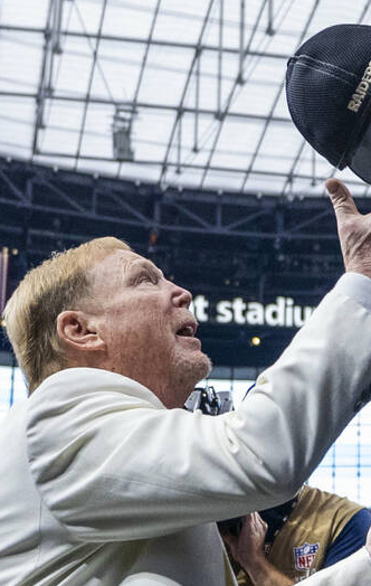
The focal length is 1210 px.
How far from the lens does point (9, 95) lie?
24833mm

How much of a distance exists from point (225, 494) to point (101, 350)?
0.40 meters

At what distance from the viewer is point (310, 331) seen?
1.58 metres

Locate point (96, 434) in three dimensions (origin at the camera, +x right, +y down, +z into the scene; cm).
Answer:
(-11, 18, 155)

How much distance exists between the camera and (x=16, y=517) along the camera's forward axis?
1.62 m

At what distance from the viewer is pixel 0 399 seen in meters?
34.0

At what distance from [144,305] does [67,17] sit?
20.4 metres

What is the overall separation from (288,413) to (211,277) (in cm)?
2914

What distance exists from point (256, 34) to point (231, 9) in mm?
694

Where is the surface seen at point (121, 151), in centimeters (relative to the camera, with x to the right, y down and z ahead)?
(-118, -261, 2287)

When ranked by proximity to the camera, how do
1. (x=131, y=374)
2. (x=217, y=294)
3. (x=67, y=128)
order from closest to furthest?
(x=131, y=374)
(x=67, y=128)
(x=217, y=294)

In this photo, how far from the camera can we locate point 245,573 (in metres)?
3.00

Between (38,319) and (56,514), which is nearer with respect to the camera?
(56,514)

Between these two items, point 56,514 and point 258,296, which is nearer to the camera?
point 56,514

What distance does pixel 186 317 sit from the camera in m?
1.84

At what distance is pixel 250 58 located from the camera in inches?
862

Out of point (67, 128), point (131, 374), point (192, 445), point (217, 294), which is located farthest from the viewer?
point (217, 294)

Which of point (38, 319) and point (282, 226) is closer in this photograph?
point (38, 319)

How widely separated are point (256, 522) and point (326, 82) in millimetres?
1272

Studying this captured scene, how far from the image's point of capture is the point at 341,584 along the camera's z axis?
1.90 metres

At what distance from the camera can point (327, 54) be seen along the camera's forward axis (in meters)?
2.13

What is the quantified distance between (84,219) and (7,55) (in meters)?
7.42

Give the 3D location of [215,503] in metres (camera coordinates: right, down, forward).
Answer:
(0.04, 0.26, 1.50)
